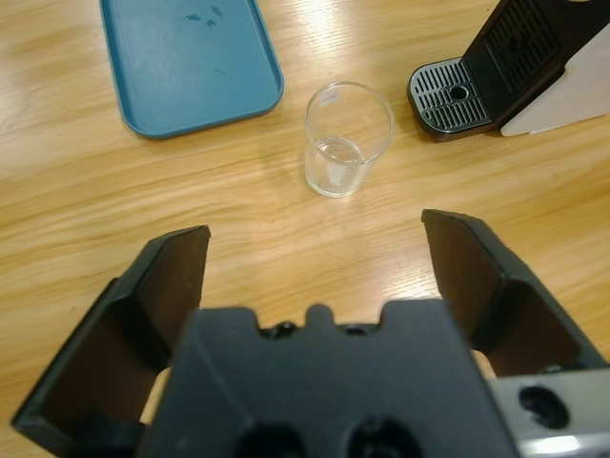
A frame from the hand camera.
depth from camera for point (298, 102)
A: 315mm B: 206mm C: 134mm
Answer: A
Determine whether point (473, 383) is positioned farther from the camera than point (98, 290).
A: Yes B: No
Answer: B
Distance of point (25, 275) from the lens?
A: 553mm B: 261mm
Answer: B
